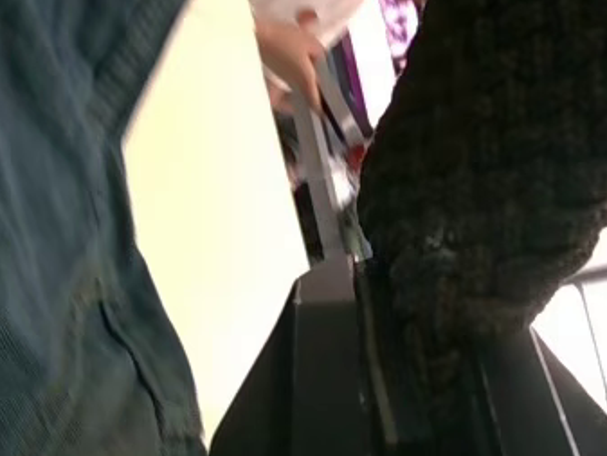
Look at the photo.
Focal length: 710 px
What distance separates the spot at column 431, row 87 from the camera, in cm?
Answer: Roughly 7.0 cm from the viewpoint.
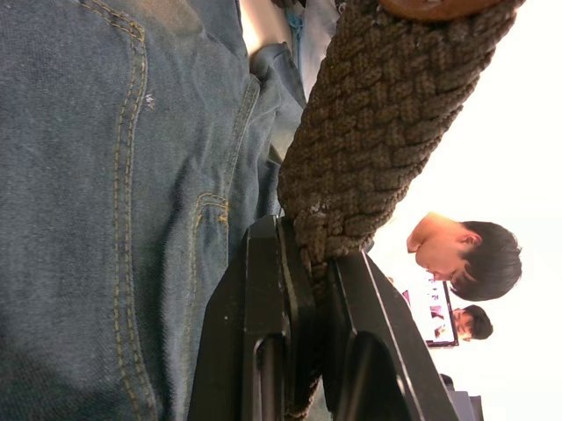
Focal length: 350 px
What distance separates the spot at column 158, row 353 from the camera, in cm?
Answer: Roughly 14.2 cm from the viewpoint.
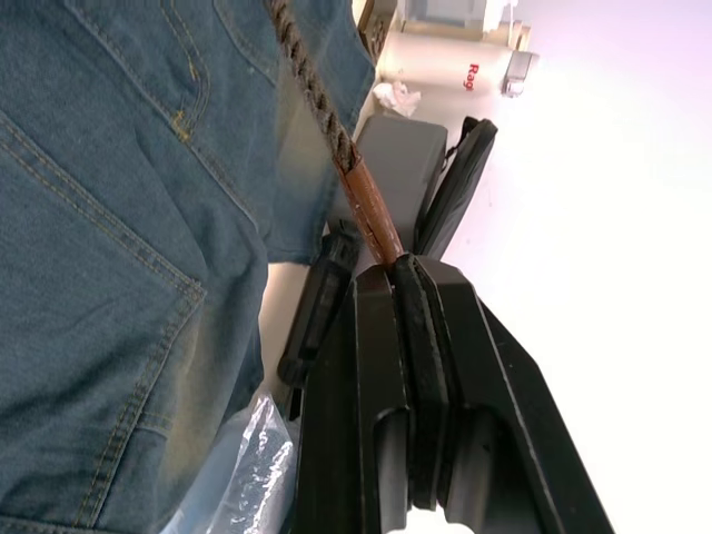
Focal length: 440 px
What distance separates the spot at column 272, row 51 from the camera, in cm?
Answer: Roughly 34.1 cm from the viewpoint.
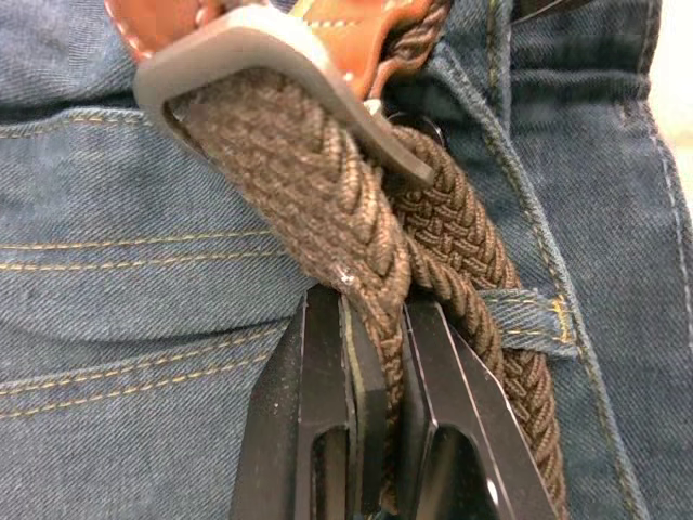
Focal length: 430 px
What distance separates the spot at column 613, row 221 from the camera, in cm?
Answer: Roughly 11.0 cm from the viewpoint.
